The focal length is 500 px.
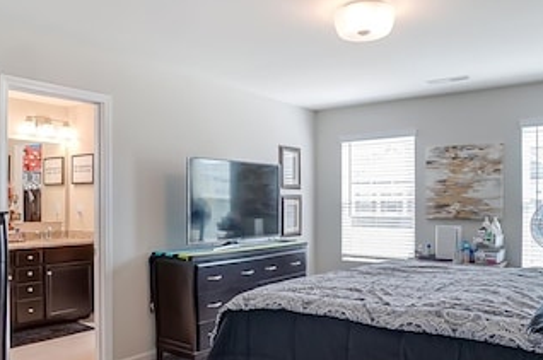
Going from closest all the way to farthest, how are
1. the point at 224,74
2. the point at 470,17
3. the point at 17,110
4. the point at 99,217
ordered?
the point at 470,17 → the point at 99,217 → the point at 224,74 → the point at 17,110

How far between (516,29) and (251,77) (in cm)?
219

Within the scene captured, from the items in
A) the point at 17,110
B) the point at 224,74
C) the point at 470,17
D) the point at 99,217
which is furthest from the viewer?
the point at 17,110

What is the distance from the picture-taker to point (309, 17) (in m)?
3.18

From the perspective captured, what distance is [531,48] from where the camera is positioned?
387cm

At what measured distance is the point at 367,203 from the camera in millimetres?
5919

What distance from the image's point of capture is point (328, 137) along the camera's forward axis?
20.4 ft

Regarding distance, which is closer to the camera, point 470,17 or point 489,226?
point 470,17

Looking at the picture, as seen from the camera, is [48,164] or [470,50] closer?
[470,50]

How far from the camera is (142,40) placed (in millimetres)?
3595

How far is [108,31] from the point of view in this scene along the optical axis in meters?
3.41

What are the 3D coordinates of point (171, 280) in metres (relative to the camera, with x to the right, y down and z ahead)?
(-0.81, 0.82, 3.99)

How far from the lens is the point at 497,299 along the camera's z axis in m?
2.19

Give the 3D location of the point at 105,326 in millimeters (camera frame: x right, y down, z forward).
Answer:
(-1286, 1134, 3771)

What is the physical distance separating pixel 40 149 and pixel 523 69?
196 inches

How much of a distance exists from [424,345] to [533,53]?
119 inches

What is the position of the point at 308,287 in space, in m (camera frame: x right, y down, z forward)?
(0.18, 0.55, 2.53)

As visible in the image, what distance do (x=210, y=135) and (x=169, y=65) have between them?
781mm

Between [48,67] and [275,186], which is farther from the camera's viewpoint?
[275,186]

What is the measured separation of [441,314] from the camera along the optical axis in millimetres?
1893

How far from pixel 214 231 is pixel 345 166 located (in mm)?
2292

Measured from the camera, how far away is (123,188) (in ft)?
13.0

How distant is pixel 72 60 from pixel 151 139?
0.87 meters
